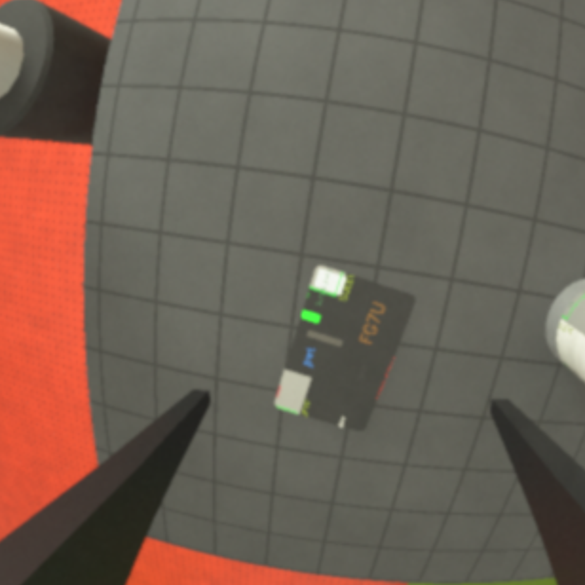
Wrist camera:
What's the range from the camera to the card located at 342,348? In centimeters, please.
About 22.3 cm.
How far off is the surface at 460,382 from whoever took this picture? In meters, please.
About 0.220 m.
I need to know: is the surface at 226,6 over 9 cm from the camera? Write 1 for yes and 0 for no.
1
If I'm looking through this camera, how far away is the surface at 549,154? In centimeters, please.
About 18.3 cm.
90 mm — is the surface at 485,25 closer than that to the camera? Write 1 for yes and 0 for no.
0
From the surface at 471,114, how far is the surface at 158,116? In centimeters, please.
About 16.3 cm.
